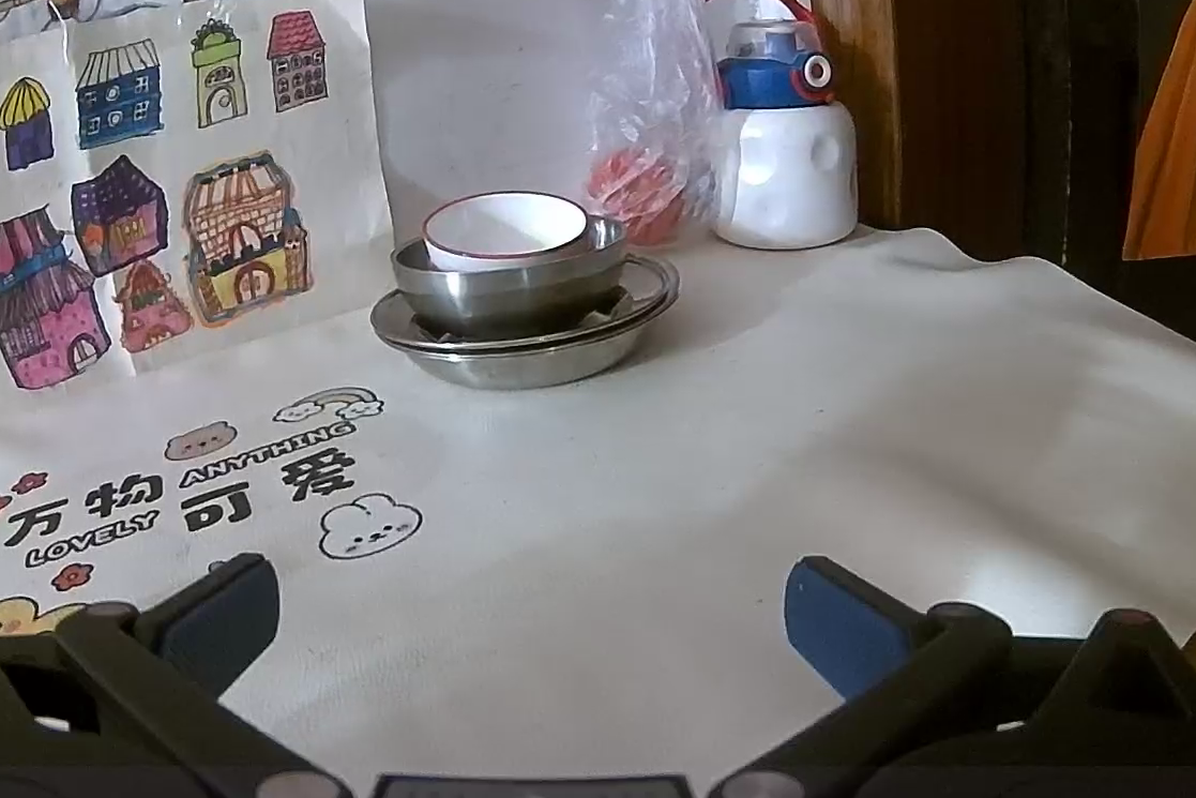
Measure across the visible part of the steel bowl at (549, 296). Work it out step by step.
Physical size ~ 11.1 cm
Edges: (404, 297), (622, 270)
Size in the image = sqrt((622 - 404)**2 + (297 - 270)**2) = 220 px
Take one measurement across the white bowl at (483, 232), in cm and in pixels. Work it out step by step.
Physical size ~ 8.7 cm
Edges: (425, 241), (587, 218)
Size in the image = sqrt((587 - 425)**2 + (241 - 218)**2) = 164 px
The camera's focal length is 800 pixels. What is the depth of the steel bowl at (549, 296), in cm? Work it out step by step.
Depth = focal length * physical size / size in the image = 800 * 11.1 / 220 = 40.4 cm
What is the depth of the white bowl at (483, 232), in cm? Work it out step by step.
Depth = focal length * physical size / size in the image = 800 * 8.7 / 164 = 42.4 cm
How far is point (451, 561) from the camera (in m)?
0.276
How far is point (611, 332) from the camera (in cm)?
36.6
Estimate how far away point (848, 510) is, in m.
0.266
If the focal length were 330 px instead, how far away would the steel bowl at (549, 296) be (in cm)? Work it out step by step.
Depth = focal length * physical size / size in the image = 330 * 11.1 / 220 = 16.6 cm
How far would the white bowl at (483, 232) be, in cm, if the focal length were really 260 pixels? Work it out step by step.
Depth = focal length * physical size / size in the image = 260 * 8.7 / 164 = 13.8 cm
